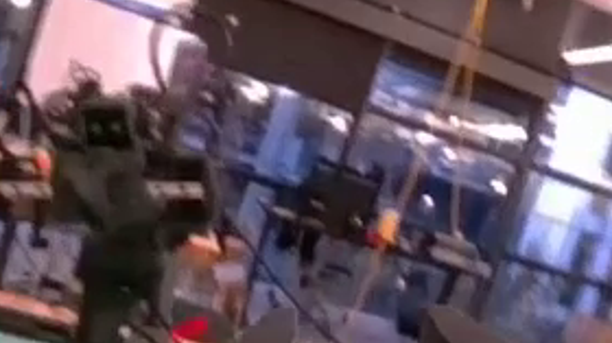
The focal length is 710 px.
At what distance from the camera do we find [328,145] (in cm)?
452.7

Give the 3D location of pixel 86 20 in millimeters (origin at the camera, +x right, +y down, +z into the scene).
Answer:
(-1233, -841, 4066)

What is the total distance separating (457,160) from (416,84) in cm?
58.0

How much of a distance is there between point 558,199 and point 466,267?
0.921 m

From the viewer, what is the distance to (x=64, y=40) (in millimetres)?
4037

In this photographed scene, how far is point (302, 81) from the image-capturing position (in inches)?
176.28

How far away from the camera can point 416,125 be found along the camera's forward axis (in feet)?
15.194

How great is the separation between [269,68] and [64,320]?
3.742 m

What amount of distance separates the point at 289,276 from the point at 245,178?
675 millimetres

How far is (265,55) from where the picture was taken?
4.434 meters

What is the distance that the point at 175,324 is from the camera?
31.26 inches

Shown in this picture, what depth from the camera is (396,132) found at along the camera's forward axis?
4.604 meters

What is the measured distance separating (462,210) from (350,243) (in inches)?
36.62

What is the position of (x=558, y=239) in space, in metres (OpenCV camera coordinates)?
(1.753, 0.474, 4.912)

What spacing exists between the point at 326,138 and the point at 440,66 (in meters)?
0.884

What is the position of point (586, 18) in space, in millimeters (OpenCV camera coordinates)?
(1901, -1029, 4880)

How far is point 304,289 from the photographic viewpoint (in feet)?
14.681

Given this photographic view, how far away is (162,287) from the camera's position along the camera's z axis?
0.742 meters
